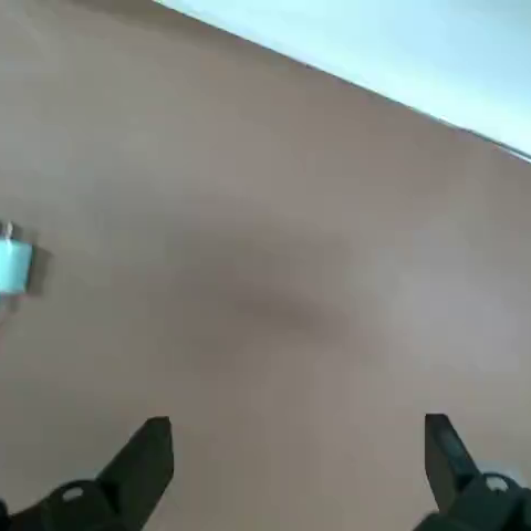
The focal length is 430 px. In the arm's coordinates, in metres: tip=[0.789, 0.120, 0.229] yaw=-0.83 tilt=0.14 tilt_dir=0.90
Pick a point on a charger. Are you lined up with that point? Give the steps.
Charger: pixel (0, 259)
Going straight down, the gripper lands at: (322, 337)
Offset right in the image ≈ -0.275 m
Offset up in the image ≈ 0.070 m
Image right, in the arm's axes = (cos(yaw), sin(yaw)) = (cos(-0.83), sin(-0.83)) = (0.675, -0.738)
Image up, in the arm's axes = (-sin(yaw), cos(yaw)) = (0.738, 0.675)
Move = offset right * image right + offset up * image up = -0.275 * (0.675, -0.738) + 0.070 * (0.738, 0.675) = (-0.134, 0.250) m
New position = tip + move = (0.789, 0.120) + (-0.134, 0.250) = (0.655, 0.370) m
Length of the move = sqrt((-0.134)^2 + 0.250^2) = 0.284 m
Lined up (within 0.02 m)? 0.284 >= 0.02, so no
